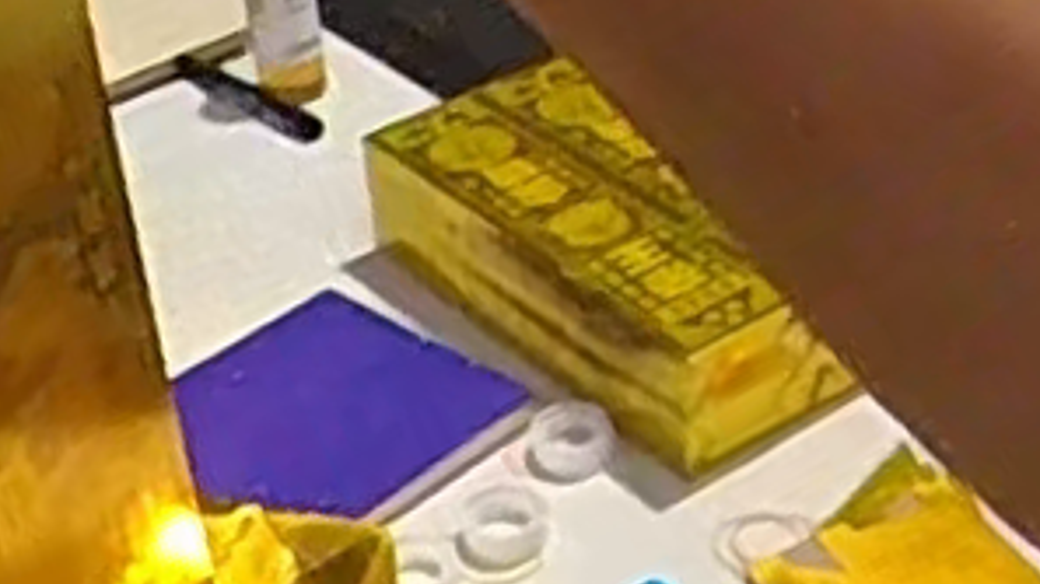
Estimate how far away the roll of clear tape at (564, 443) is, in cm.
87.9
